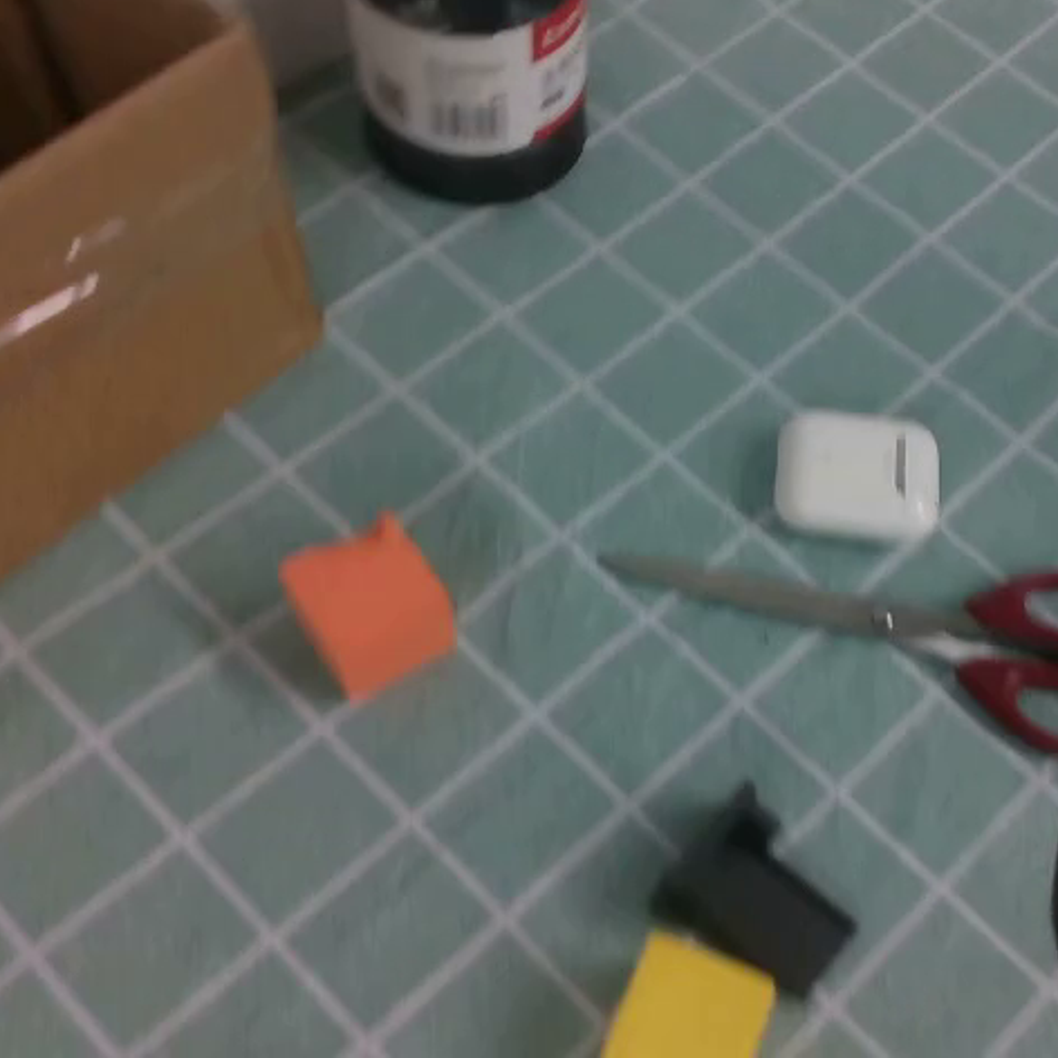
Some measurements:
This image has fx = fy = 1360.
The span of the orange block from edge to edge is 38 millimetres.
